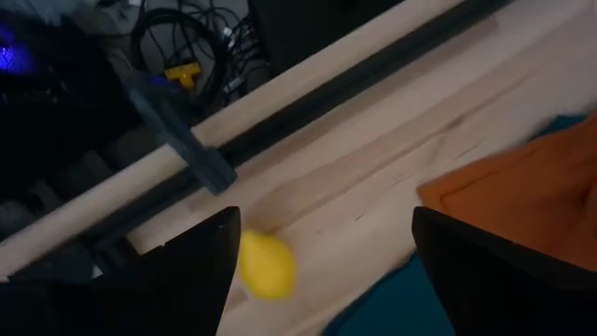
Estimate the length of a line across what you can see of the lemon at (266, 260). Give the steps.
Actual span ≈ 5.2 cm
Edges: (263, 300), (269, 235)
Apparent span = √((269 - 263)² + (300 - 235)²) = 65 px
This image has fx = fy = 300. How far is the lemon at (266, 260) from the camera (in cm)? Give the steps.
Distance = focal length · actual span / apparent span = 300 · 5.2 / 65 = 24.0 cm
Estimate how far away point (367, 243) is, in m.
0.27
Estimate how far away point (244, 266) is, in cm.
23.5
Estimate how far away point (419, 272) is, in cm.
26.9
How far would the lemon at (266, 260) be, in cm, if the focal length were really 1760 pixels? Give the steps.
Distance = focal length · actual span / apparent span = 1760 · 5.2 / 65 = 140.8 cm
